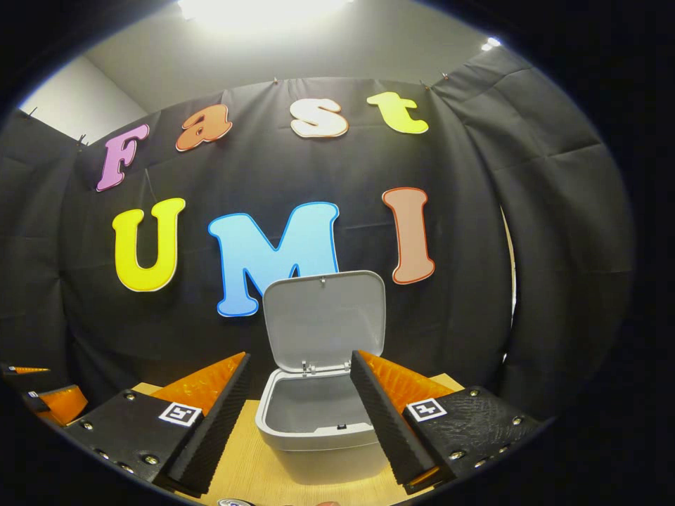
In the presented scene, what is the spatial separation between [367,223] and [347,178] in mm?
152

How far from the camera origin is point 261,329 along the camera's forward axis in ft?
1.707

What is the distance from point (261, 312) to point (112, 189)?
2.411 feet

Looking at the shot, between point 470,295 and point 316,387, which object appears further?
point 470,295

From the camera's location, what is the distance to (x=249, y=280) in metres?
0.515

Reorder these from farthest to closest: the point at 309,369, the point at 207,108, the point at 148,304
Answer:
1. the point at 207,108
2. the point at 148,304
3. the point at 309,369

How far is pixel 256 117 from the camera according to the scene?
0.591 m

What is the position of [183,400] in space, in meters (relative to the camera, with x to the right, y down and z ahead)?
(-0.067, 0.079, 0.063)

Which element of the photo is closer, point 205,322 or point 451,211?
point 205,322

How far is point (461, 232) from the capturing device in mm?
625

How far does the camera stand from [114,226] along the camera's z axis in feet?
1.454

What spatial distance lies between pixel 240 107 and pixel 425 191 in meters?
0.718

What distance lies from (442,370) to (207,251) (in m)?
0.866

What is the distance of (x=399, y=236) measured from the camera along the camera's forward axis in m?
0.588

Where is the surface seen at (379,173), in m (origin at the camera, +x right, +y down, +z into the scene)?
(0.129, -0.260, 0.606)

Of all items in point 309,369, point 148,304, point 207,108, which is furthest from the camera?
point 207,108

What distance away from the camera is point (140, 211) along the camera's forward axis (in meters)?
0.475

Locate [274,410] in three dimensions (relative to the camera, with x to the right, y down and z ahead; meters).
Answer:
(-0.082, 0.274, 0.251)

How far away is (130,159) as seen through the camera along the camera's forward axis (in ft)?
1.573

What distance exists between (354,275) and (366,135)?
0.553 metres

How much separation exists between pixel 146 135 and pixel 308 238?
0.804 meters

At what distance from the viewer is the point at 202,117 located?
568 mm

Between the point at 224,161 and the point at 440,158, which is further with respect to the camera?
the point at 440,158
